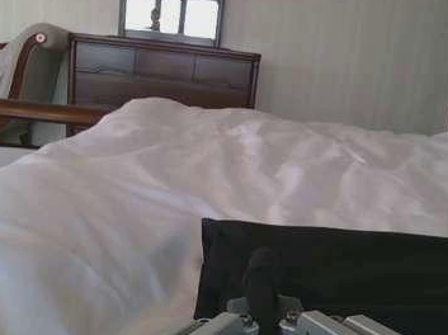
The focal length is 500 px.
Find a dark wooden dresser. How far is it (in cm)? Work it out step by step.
Position in the image: (113, 70)
Opposite edges: (70, 71), (256, 84)
Span in pixels = sqrt((256 - 70)^2 + (84 - 71)^2) = 186 px
Real span ≈ 113.6 cm
Depth = focal length * real span / span in pixels = 500 * 113.6 / 186 = 305.4 cm
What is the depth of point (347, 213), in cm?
52.4
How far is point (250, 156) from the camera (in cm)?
79.5
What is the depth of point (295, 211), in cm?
51.4
